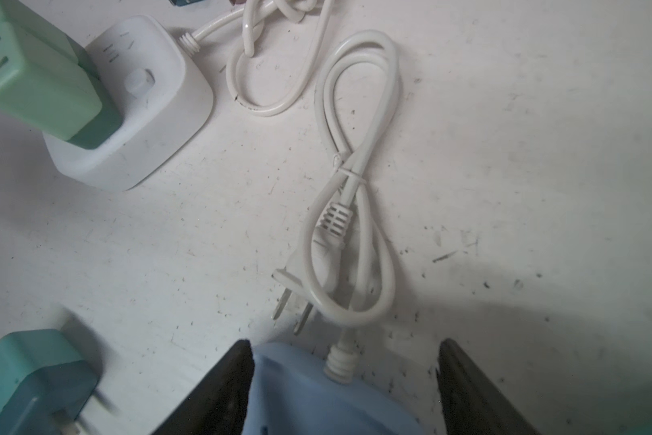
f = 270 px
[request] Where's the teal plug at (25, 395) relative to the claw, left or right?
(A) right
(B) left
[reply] B
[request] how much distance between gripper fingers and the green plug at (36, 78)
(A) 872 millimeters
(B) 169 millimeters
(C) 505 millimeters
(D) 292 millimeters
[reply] B
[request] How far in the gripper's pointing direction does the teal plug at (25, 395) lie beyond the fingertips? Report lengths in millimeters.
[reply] 11 millimeters.
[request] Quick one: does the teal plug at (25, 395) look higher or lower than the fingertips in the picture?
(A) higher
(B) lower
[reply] B
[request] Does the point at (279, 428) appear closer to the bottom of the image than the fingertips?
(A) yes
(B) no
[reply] A
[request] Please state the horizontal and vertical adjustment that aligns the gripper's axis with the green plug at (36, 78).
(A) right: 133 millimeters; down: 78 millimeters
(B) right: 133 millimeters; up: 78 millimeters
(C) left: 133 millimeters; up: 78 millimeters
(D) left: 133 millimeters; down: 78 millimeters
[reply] C
